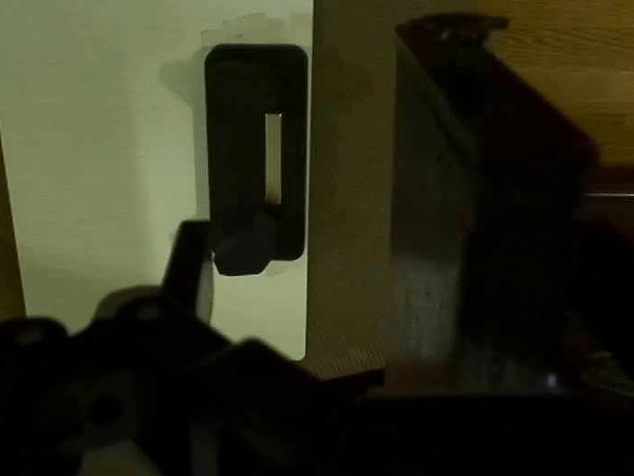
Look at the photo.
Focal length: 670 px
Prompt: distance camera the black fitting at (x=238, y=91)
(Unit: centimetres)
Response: I'd say 38.1 centimetres.

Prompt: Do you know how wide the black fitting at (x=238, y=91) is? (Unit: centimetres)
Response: Best guess: 6.0 centimetres.

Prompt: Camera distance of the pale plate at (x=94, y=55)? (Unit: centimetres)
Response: 39.8 centimetres, roughly.

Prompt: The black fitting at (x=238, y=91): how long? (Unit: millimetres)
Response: 134 millimetres.

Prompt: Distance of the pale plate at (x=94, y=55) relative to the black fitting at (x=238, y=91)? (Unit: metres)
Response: They're about 0.092 metres apart.

